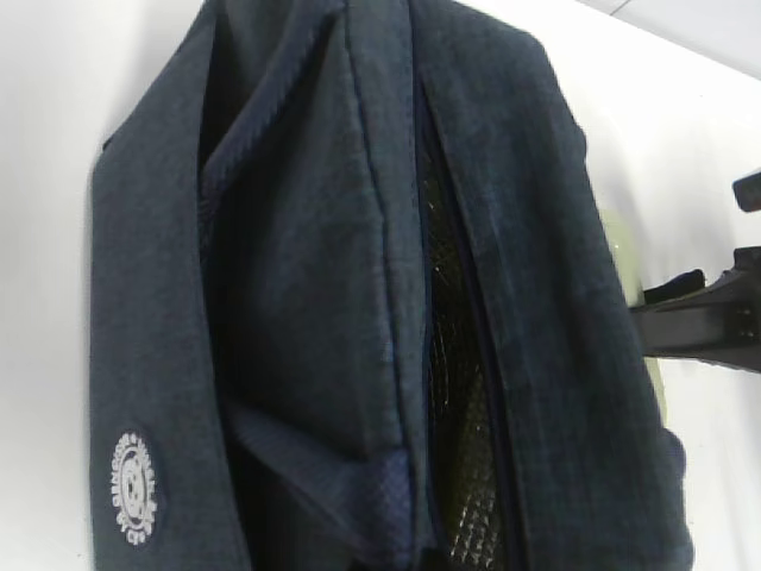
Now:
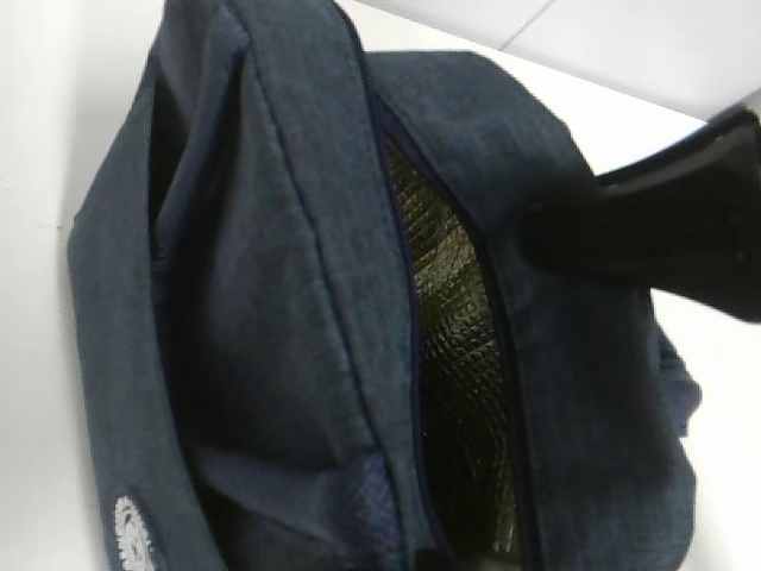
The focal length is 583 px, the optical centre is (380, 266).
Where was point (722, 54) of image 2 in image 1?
out of view
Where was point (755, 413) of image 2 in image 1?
out of view
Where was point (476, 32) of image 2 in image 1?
out of view
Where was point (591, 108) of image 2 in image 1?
[696, 82]
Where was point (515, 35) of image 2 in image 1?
[624, 3]
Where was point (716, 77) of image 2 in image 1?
out of view
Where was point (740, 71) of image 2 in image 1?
out of view
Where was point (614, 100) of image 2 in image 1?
[720, 75]
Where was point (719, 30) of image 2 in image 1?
out of view
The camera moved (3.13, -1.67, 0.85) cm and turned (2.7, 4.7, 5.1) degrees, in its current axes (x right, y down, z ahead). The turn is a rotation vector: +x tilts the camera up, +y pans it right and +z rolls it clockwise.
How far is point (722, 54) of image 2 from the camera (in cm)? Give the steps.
Match in image 1: out of view, so can't triangulate
Depth by eye: about 64.3 cm
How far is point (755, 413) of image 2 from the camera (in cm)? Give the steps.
Match in image 1: out of view, so can't triangulate
Depth by eye: about 61.2 cm
